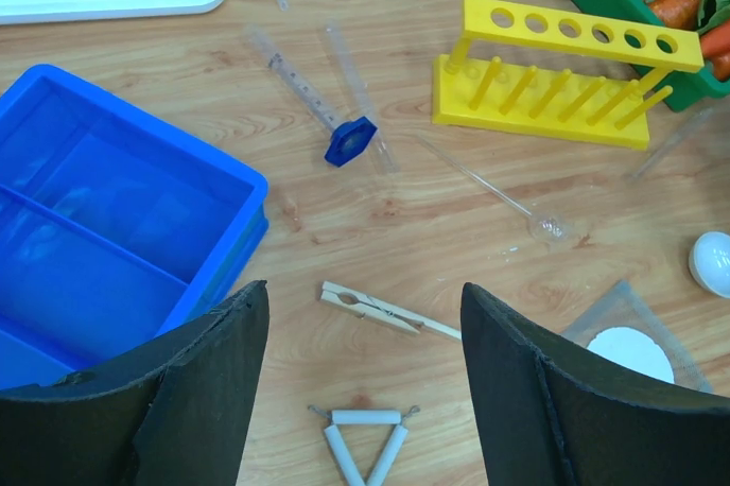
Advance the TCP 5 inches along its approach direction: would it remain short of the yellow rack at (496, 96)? Yes
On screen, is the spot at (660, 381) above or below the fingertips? Below
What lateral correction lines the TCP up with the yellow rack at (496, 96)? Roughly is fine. Right 13 centimeters
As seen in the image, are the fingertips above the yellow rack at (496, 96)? No
